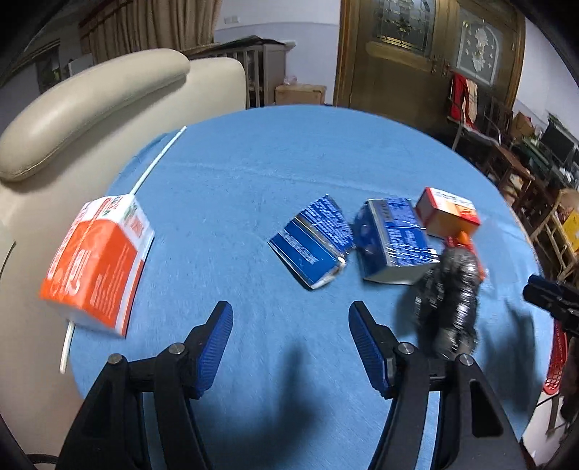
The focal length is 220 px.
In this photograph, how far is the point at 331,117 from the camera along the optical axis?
494 millimetres

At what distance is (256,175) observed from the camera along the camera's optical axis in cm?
30.8

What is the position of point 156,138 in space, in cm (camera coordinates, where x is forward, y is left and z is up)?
(40.6, 31.0, 25.4)

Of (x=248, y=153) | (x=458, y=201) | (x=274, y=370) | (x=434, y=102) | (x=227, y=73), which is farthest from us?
(x=434, y=102)

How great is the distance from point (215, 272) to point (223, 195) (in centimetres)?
11.9

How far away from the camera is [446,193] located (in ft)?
0.745

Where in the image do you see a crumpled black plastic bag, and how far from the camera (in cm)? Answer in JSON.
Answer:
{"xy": [449, 300], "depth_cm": 14.3}

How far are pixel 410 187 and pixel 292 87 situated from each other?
2.062 m

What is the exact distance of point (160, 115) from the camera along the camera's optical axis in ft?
1.286

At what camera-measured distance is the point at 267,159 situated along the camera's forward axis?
1.110 feet

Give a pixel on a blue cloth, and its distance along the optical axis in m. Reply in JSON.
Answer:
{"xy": [290, 163], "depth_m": 0.332}

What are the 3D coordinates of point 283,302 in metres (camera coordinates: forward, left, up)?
(0.188, 0.004, -0.048)

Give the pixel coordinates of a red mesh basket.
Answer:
(557, 362)

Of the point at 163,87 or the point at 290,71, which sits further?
the point at 290,71

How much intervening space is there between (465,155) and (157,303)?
3007 mm

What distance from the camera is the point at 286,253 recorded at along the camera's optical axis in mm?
208

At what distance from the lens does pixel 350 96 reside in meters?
1.996

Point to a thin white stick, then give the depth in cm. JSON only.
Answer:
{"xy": [150, 169], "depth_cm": 32.9}

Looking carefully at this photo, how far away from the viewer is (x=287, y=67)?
182.1 centimetres

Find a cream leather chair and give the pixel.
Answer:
[91,109]

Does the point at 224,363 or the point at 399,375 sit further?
the point at 224,363

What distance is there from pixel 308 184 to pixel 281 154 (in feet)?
0.307
